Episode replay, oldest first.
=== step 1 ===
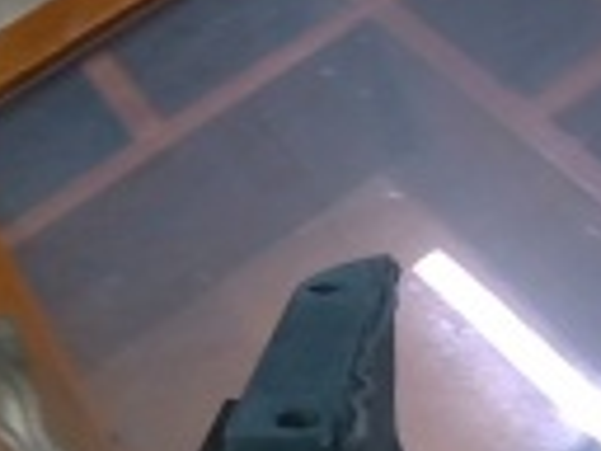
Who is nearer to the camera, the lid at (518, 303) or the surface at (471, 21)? the lid at (518, 303)
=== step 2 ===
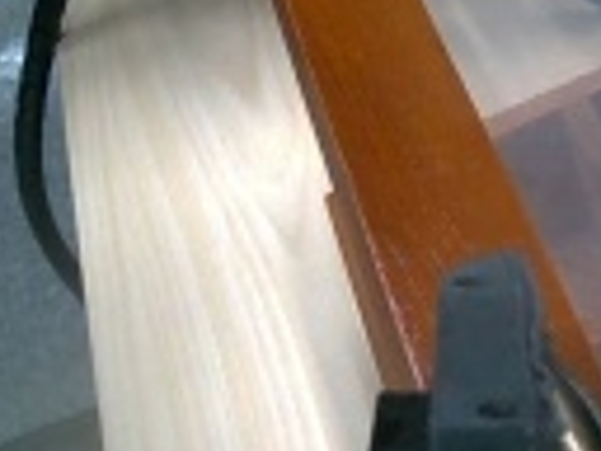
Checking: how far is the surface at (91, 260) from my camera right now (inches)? 14.1 in
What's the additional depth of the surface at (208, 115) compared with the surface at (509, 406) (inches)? 11.8 in
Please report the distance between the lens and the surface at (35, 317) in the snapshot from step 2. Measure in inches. 56.2 in
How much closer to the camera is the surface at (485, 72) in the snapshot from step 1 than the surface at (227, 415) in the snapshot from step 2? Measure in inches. 2.1 in
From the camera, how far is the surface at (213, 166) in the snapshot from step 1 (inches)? 10.0 in
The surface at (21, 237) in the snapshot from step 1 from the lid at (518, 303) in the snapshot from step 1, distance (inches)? 4.7 in
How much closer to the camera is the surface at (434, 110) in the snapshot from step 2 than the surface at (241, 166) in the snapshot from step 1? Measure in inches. 2.5 in
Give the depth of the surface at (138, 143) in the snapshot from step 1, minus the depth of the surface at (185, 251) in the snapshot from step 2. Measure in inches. -3.0 in
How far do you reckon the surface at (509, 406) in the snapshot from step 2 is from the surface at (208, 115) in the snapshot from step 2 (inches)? 12.1 in
